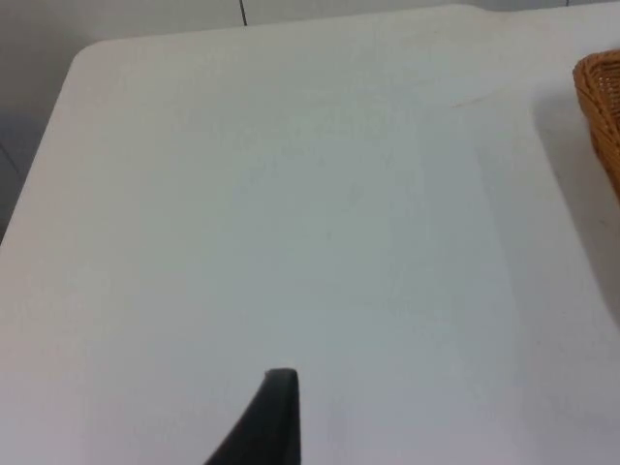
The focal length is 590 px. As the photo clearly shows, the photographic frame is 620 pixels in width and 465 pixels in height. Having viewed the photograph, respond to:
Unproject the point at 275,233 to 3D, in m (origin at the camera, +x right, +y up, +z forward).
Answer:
(-0.034, 0.008, 0.522)

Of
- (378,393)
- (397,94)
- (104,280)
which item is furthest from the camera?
(397,94)

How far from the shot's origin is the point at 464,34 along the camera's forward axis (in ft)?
2.30

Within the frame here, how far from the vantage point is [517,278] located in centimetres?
47.1

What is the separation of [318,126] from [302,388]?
0.29m

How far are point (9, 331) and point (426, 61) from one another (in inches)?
19.67

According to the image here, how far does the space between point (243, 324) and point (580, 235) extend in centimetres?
28.4

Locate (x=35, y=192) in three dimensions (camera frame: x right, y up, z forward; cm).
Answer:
(-27.0, 4.9, 58.2)

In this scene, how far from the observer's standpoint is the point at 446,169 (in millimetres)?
556

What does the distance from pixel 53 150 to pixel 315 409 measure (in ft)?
1.32

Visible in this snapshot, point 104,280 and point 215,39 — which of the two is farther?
point 215,39

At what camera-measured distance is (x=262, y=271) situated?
496 mm

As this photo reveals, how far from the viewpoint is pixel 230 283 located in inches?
19.29

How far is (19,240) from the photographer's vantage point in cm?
54.1

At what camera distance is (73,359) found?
0.45 meters

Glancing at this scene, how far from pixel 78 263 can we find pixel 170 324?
4.39 inches

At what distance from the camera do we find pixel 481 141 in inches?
22.72

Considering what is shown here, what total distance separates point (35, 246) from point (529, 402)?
428mm

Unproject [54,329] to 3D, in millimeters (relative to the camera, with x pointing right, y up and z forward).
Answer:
(-205, -69, 474)

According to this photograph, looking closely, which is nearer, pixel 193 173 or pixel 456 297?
pixel 456 297

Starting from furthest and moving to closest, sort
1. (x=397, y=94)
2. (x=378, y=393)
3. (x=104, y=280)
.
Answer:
(x=397, y=94) → (x=104, y=280) → (x=378, y=393)

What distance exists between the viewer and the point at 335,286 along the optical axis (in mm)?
480

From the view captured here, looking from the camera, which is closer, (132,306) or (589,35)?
(132,306)
